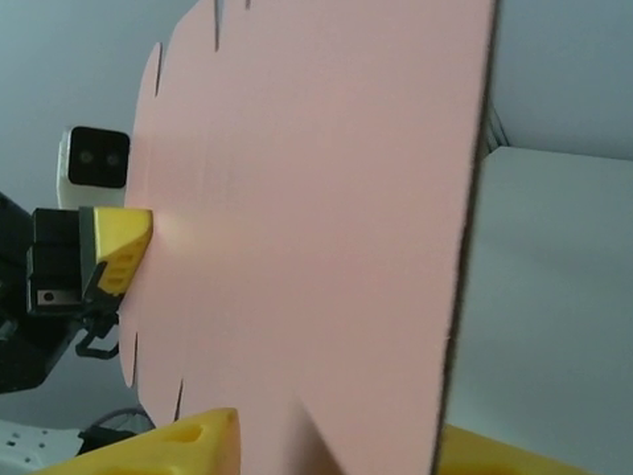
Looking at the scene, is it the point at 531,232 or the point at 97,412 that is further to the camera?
the point at 97,412

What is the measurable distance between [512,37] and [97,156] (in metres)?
0.665

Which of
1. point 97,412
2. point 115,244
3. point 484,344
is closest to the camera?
point 115,244

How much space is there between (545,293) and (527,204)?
196mm

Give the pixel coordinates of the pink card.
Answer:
(317, 220)

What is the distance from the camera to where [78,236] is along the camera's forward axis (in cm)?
34.9

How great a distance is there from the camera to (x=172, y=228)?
0.249 meters

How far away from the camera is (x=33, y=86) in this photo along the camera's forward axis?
29.27 inches

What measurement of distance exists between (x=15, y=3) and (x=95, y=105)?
0.543 ft

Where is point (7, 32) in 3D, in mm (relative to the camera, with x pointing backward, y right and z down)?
(-709, -436, -289)

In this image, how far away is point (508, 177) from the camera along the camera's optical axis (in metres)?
0.826

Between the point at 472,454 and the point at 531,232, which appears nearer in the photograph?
the point at 472,454

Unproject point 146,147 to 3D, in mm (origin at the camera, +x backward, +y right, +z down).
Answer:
(-339, -113, -60)

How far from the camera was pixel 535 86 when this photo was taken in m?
0.813

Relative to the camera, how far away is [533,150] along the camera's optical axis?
85.6 cm

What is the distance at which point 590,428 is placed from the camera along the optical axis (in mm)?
431

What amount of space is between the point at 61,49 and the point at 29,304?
0.530m

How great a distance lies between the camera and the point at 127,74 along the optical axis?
74.4 centimetres
